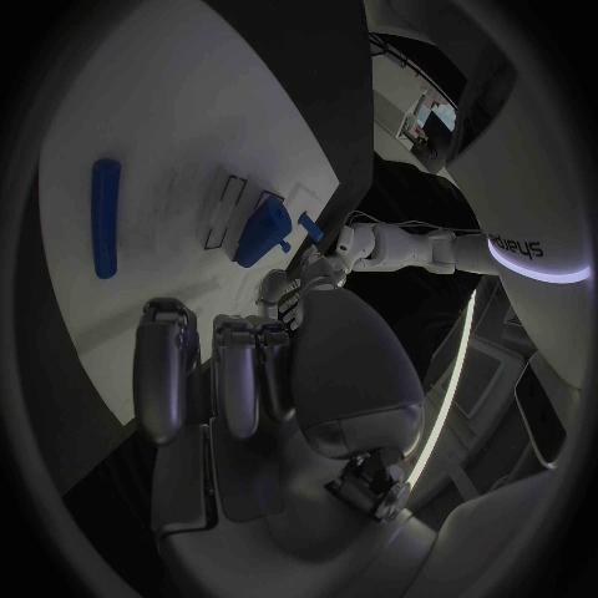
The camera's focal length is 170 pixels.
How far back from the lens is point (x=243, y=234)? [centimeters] approximately 15.1 centimeters
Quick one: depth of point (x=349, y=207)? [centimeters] approximately 54.8 centimeters
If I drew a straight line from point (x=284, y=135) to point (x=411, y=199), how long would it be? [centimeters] approximately 140.2 centimeters
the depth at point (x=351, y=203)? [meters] approximately 0.543 meters
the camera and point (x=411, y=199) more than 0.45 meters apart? yes
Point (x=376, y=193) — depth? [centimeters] approximately 110.8 centimeters
